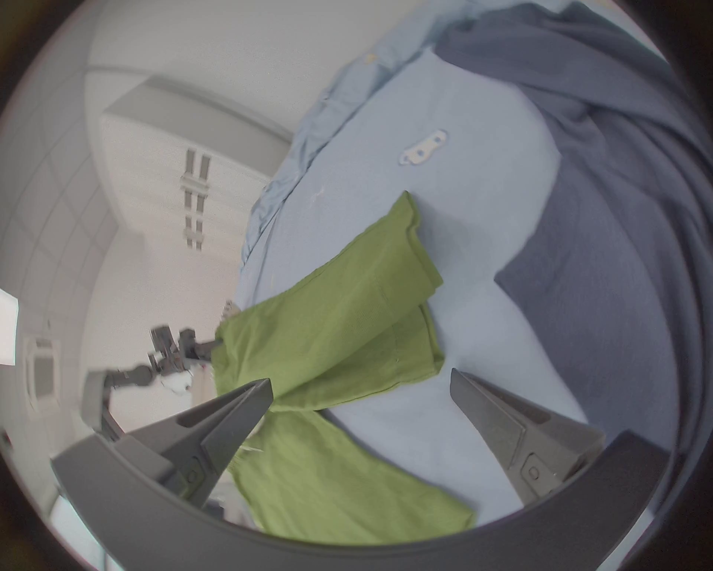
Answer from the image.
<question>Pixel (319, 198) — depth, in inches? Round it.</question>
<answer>13 in</answer>
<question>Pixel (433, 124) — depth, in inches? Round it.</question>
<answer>6 in</answer>
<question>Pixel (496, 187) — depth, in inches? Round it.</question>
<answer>4 in</answer>
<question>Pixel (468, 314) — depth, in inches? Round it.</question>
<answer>3 in</answer>
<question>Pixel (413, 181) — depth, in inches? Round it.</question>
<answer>6 in</answer>
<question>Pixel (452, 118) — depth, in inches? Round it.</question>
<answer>5 in</answer>
